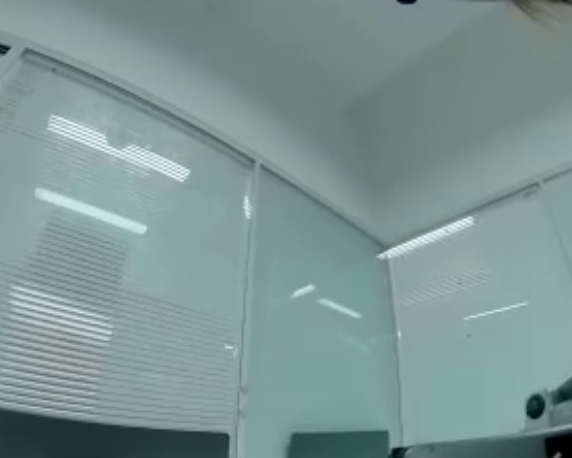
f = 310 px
Query: Check whether the distance from the camera to point x=191, y=211 exceeds 0.94 meters. Yes or no?
Result: yes
Query: Along the optical axis, what's the offset from point x=151, y=310 to point x=515, y=386 in metres?
Result: 0.3
Query: What's the depth to point x=548, y=250 in metres?
Result: 1.5
Query: In the actual world, point x=515, y=386 is how far from point x=191, y=211 in metres?
Result: 1.8
